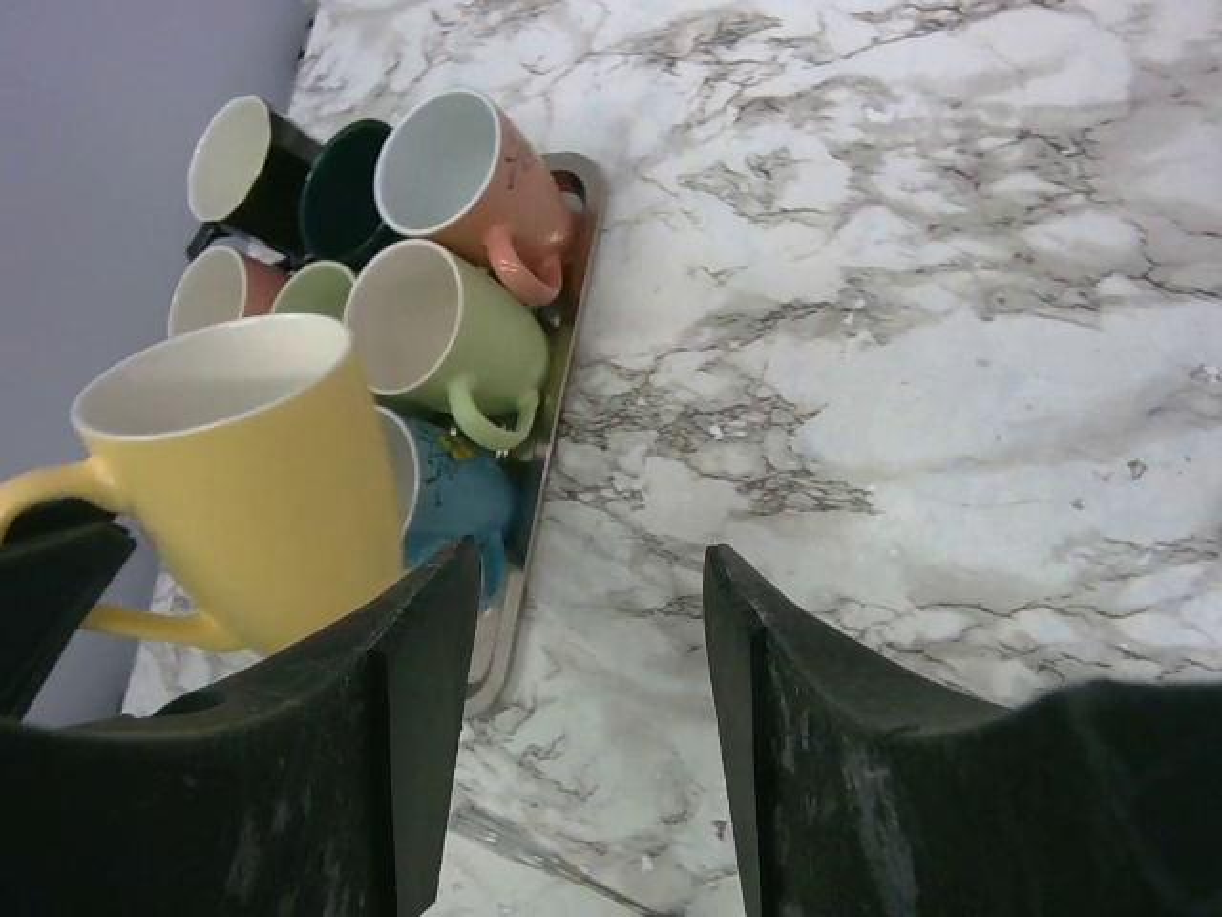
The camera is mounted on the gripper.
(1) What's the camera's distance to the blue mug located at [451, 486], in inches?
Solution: 14.7 inches
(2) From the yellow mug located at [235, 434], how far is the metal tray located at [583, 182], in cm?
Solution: 31.3 centimeters
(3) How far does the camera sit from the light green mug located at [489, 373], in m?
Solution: 0.390 meters
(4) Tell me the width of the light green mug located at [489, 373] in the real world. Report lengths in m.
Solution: 0.074 meters
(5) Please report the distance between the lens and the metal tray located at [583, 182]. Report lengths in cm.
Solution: 45.5 centimeters
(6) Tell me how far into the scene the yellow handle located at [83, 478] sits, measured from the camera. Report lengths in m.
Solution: 0.205 meters
